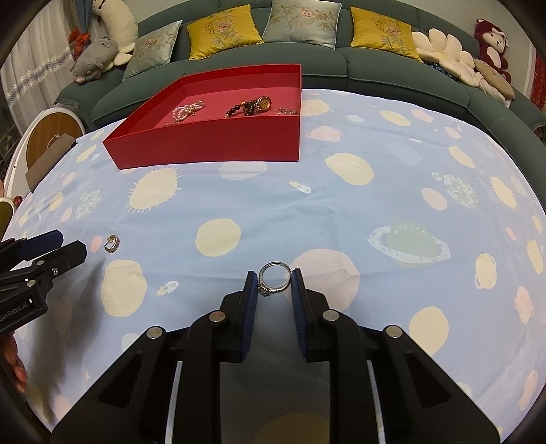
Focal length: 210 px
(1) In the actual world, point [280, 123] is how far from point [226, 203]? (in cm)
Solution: Approx. 8 cm.
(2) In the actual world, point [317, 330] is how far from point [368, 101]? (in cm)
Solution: Approx. 36 cm.
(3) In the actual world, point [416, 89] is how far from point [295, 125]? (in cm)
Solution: Approx. 89 cm.
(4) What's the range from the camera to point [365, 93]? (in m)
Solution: Approx. 0.70 m.
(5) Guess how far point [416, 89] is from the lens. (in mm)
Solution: Approx. 611 mm.
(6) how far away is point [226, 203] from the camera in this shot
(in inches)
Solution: Approx. 7 in.
